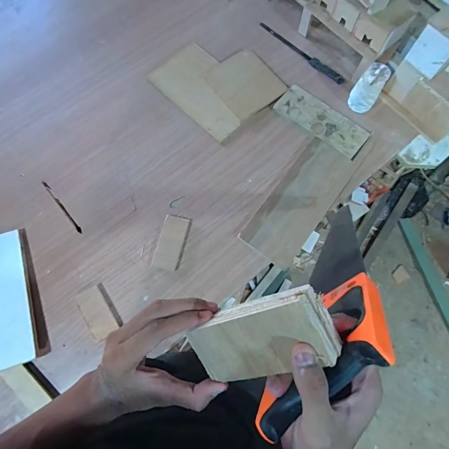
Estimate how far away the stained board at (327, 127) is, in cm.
81.4
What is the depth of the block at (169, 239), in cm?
73.7
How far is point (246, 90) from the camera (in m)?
0.85
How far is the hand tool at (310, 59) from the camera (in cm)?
89.2
